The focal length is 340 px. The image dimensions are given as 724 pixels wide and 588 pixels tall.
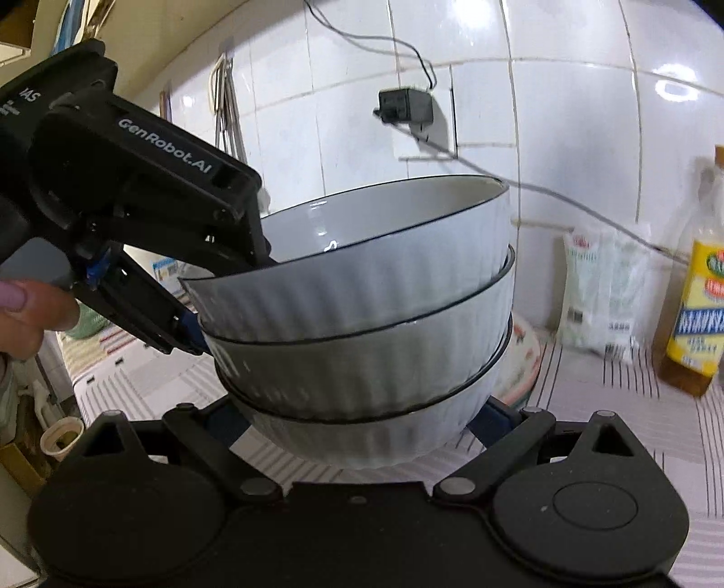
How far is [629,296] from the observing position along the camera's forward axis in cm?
27.4

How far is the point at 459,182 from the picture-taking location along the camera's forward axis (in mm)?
127

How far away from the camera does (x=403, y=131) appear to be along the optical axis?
39.5cm

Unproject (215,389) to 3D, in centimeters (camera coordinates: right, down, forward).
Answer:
(-16.1, 8.6, 34.7)

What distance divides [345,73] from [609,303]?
18.04 inches

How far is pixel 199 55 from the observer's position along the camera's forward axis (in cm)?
54.0

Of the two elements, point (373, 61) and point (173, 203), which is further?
point (373, 61)

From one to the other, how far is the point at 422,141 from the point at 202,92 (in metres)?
0.56

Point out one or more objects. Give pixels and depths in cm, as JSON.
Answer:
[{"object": "table", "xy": [601, 403], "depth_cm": 25.7}]

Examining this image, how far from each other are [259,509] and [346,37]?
1.770ft

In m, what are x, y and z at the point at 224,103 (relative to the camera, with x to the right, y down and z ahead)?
(-0.265, -0.411, 0.531)

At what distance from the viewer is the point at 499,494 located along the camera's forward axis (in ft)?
0.17

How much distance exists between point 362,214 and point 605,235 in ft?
0.99

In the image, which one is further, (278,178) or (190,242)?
(278,178)

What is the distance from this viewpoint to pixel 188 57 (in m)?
0.56

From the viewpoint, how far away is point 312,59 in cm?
41.5

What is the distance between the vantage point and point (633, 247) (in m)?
0.27

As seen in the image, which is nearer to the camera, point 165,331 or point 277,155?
point 165,331
